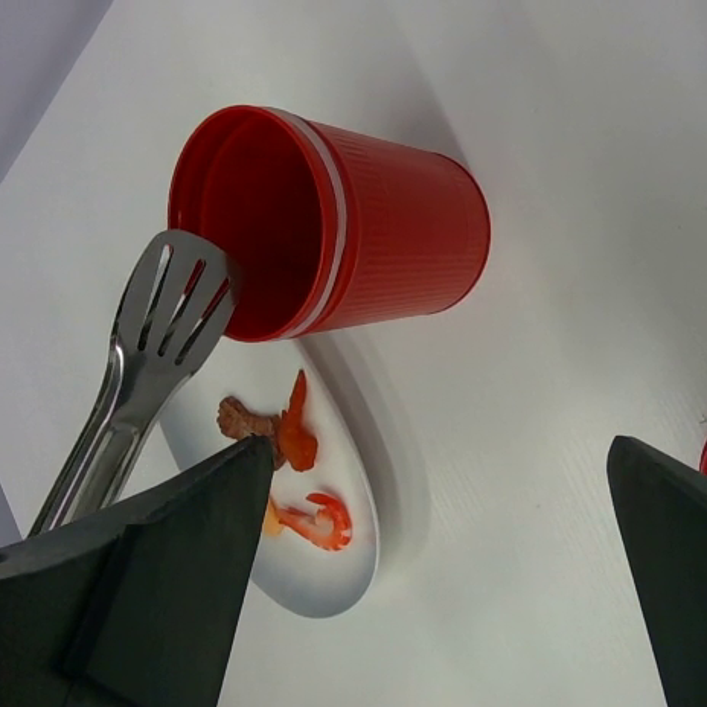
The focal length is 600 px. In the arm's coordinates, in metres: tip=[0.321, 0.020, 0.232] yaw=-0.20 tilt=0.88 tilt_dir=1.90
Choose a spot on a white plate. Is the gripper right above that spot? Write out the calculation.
White plate: at (314, 582)
Going straight down, the gripper lands at: (646, 355)
Gap right in the picture ≈ -0.248 m
Gap up in the picture ≈ -0.195 m
Picture right, in the arm's axes = (cos(yaw), sin(yaw)) = (cos(-0.20), sin(-0.20)) = (0.980, -0.199)
Picture up, in the arm's axes = (-sin(yaw), cos(yaw)) = (0.199, 0.980)
Move = gap right · picture right + gap up · picture up = -0.248 · (0.980, -0.199) + (-0.195) · (0.199, 0.980) = (-0.282, -0.142) m
Target = tip + move = (0.321, 0.020) + (-0.282, -0.142) = (0.039, -0.122) m
Distance to move = √((-0.282)² + (-0.142)²) = 0.316 m
Lined up (within 0.02 m)? 0.316 ≥ 0.02, so no
